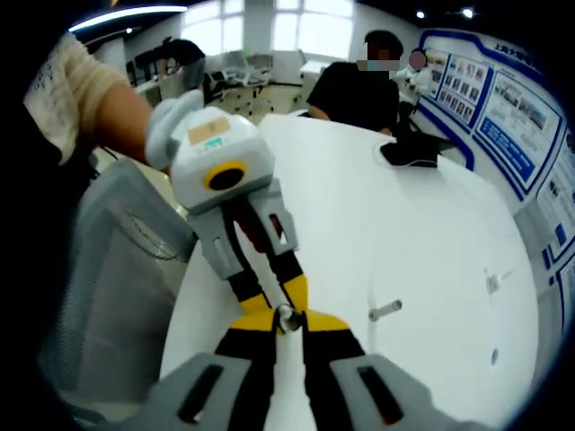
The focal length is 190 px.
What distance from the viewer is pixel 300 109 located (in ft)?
8.73

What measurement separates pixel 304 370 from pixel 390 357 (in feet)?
0.37

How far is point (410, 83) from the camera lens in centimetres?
136.0

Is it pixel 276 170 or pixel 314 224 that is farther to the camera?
pixel 276 170

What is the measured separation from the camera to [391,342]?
0.602ft

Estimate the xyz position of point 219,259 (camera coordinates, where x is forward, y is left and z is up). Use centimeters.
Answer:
(14.1, 5.6, -3.0)

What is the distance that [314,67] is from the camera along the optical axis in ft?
5.38

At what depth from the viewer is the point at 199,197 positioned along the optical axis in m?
0.11

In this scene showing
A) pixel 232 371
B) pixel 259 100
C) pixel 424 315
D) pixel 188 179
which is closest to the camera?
pixel 232 371

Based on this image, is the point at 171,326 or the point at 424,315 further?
the point at 424,315

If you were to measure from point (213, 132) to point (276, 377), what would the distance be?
23.6cm

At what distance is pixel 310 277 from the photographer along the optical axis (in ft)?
0.78

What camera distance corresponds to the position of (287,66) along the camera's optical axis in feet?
10.62

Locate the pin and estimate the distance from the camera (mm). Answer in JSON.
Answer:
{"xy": [385, 312], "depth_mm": 177}

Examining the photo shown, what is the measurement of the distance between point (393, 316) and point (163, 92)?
368.1cm

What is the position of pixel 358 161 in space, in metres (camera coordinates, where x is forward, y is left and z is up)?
(0.413, -0.162, 0.144)

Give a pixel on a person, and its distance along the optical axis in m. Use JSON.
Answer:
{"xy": [369, 80], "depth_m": 0.699}

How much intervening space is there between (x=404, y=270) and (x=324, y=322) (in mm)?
232

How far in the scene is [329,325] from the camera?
8.1 centimetres
